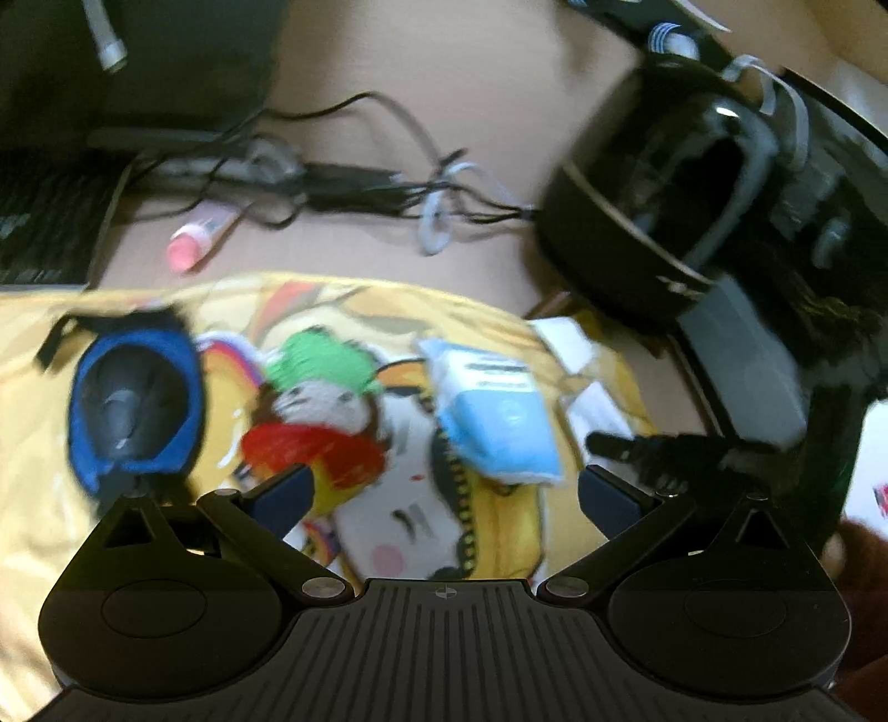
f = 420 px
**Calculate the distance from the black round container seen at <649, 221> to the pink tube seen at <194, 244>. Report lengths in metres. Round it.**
Approximately 0.36 m

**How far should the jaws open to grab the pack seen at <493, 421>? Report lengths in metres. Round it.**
Approximately 0.07 m

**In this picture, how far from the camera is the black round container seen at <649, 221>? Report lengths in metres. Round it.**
Approximately 0.30 m

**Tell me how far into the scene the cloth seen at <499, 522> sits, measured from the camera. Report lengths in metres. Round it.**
Approximately 0.26 m

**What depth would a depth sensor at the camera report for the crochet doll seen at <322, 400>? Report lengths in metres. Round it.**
Approximately 0.19 m

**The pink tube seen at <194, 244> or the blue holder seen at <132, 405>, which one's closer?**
The blue holder

